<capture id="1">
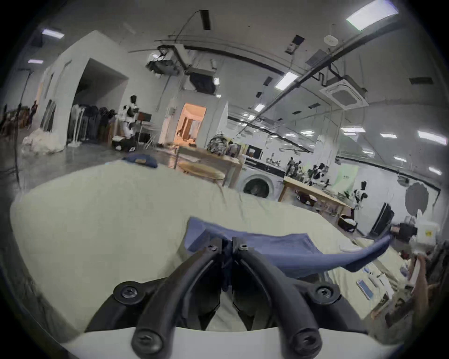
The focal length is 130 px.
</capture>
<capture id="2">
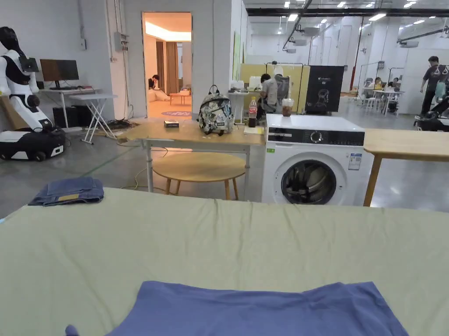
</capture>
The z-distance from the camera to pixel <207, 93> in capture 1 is 5.62 m.
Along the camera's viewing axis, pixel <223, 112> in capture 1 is 6.12 m out.
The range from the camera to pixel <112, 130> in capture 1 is 3.29 m.
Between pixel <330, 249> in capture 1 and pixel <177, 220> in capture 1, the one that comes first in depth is pixel <177, 220> in capture 1.
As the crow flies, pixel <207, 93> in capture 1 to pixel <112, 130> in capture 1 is 4.60 m.
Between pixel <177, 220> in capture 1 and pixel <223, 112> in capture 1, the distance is 6.63 m.
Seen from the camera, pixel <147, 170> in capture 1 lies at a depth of 0.82 m.
